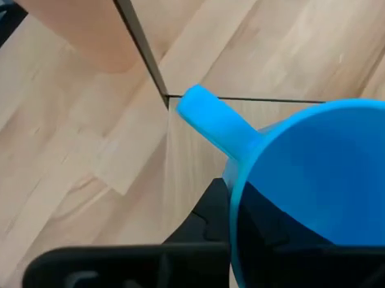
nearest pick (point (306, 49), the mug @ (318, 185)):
The mug @ (318, 185)
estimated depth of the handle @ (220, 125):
10 cm
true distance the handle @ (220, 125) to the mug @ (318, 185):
7 cm
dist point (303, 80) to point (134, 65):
16 cm
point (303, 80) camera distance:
25 cm
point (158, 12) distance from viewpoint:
27 cm
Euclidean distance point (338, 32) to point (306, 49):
4 cm
